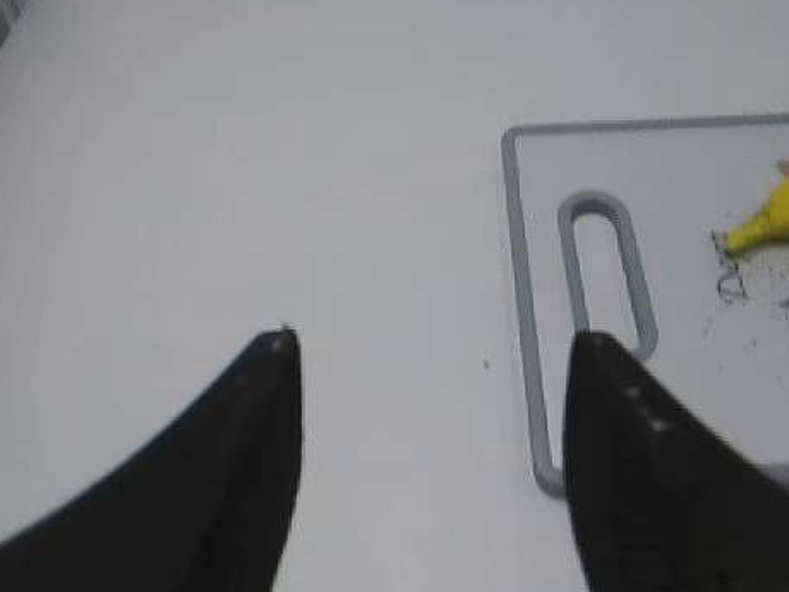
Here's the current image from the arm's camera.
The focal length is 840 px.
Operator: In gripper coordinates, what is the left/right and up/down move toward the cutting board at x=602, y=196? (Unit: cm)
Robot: right by 10.2 cm, down by 11.0 cm
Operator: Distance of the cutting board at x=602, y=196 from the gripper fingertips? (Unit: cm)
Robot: 38.0 cm
